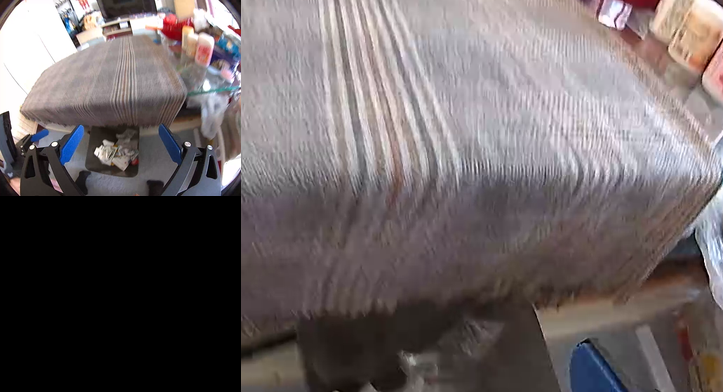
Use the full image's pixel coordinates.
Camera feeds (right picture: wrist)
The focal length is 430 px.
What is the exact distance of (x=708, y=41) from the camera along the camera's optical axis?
431 millimetres

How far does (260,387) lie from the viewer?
0.408 meters

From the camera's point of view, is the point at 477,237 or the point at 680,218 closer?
the point at 477,237

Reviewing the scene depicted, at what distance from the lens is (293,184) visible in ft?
0.569

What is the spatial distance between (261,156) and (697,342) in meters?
0.724

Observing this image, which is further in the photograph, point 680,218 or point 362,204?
point 680,218

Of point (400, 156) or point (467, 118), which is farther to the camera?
point (467, 118)

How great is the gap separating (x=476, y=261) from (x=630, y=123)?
148 mm

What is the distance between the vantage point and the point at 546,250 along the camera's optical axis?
29.5 cm

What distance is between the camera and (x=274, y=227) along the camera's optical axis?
0.599ft

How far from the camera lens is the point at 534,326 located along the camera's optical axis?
350 mm

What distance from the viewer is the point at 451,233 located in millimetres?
239

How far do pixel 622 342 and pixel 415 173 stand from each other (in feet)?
1.874

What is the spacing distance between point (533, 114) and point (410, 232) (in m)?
0.104

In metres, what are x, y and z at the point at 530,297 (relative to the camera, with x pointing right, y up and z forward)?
(0.042, -0.084, 0.355)

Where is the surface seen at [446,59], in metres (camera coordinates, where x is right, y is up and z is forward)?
(-0.021, 0.088, 0.272)

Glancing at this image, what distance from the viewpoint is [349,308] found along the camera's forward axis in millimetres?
275

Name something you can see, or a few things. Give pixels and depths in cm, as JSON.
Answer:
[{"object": "grey plaid cloth", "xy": [271, 108], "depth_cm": 19.3}]
